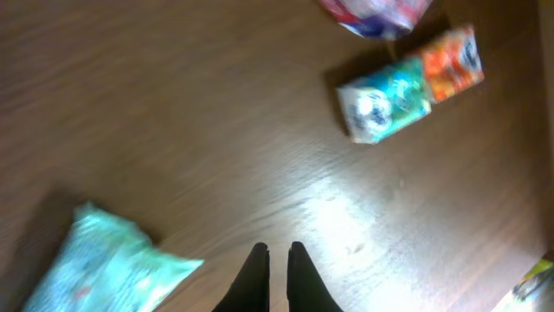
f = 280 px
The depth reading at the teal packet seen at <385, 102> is 245 millimeters.
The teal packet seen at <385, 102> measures 55 millimeters across.
